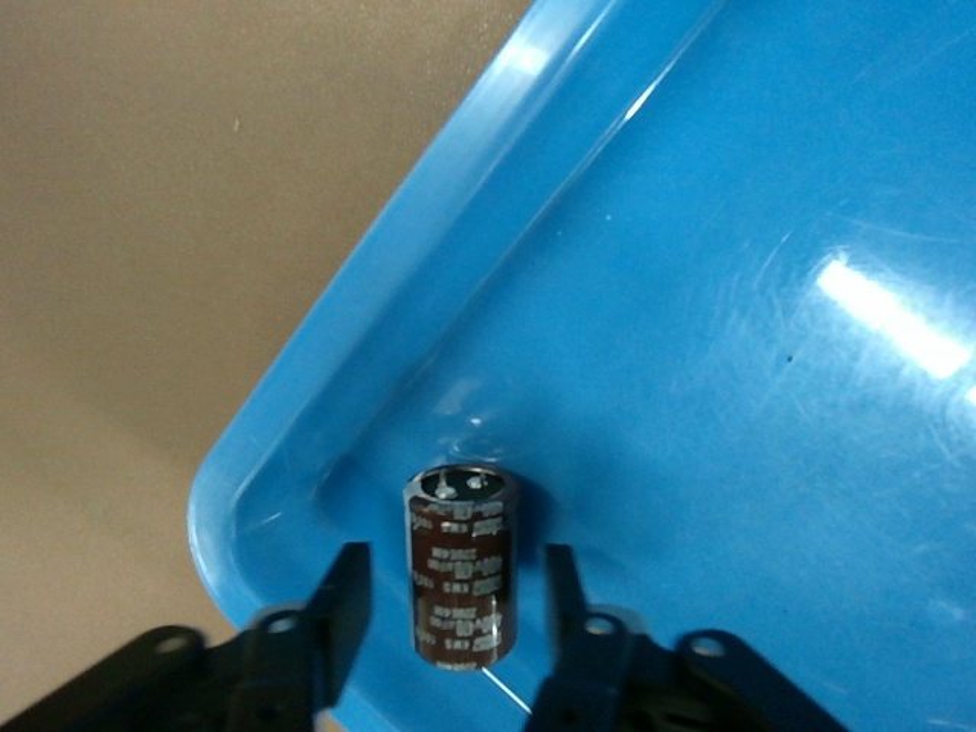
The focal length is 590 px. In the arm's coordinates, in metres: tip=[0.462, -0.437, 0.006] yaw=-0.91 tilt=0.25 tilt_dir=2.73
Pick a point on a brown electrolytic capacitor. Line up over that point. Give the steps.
Brown electrolytic capacitor: pixel (462, 586)
Going straight down, the gripper lands at: (455, 596)
Gap right in the picture: about 0.007 m
Gap up in the picture: about 0.014 m
Picture right, in the arm's axes = (cos(yaw), sin(yaw)) = (cos(-0.91), sin(-0.91)) = (0.614, -0.790)
Picture up, in the arm's axes = (-sin(yaw), cos(yaw)) = (0.790, 0.614)
Move = gap right * picture right + gap up * picture up = 0.007 * (0.614, -0.790) + 0.014 * (0.790, 0.614) = (0.015, 0.003) m
Target = tip + move = (0.462, -0.437) + (0.015, 0.003) = (0.477, -0.434) m
Distance to move = sqrt(0.015^2 + 0.003^2) = 0.015 m
Lined up to begin with (within 0.02 m)? 0.015 < 0.02, so yes
